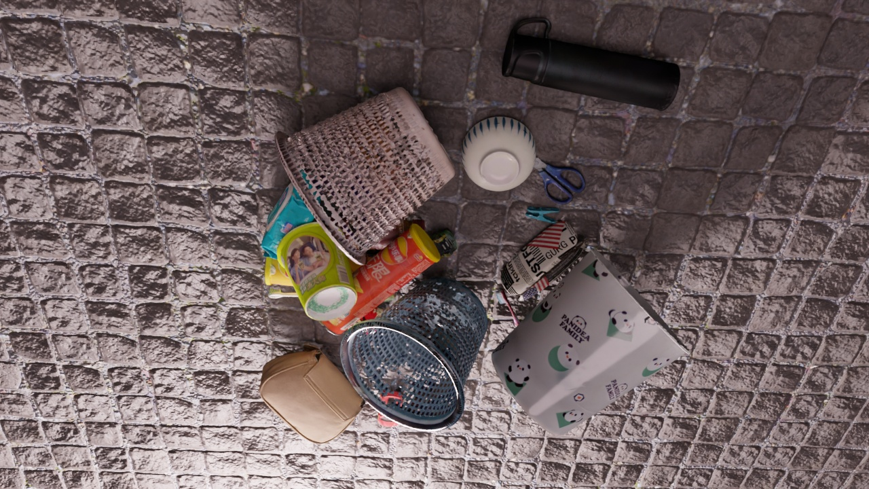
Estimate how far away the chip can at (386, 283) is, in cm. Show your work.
Edge pixels: (324, 326), (430, 237)
Actual size parallel to the image plane: about 22.2 cm
Apparent size = sqrt((430 - 324)^2 + (326 - 237)^2) = 138 px
Focal length: about 620 px
Depth = focal length * actual size / apparent size = 620 * 22.2 / 138 = 99.7 cm
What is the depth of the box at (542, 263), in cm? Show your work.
Edge pixels: (504, 291), (575, 232)
Actual size parallel to the image plane: about 16.1 cm
Apparent size = sqrt((575 - 504)^2 + (291 - 232)^2) = 92 px
Depth = focal length * actual size / apparent size = 620 * 16.1 / 92 = 108.5 cm
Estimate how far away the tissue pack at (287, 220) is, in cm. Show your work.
Edge pixels: (261, 246), (305, 203)
Actual size parallel to the image plane: about 9.8 cm
Apparent size = sqrt((305 - 261)^2 + (246 - 203)^2) = 62 px
Depth = focal length * actual size / apparent size = 620 * 9.8 / 62 = 98.0 cm
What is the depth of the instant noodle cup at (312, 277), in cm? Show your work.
Edge pixels: (295, 227), (344, 317)
Actual size parallel to the image plane: about 15.7 cm
Apparent size = sqrt((344 - 295)^2 + (317 - 227)^2) = 102 px
Depth = focal length * actual size / apparent size = 620 * 15.7 / 102 = 95.4 cm
